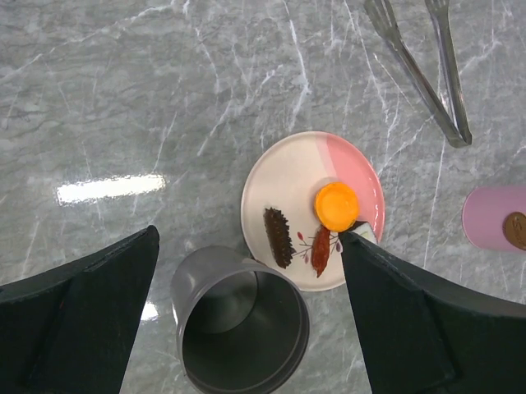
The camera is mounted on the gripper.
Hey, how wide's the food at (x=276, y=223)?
2.5 cm.

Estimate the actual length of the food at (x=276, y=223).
7.3 cm.

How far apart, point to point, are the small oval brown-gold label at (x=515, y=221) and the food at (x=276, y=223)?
33.5 cm.

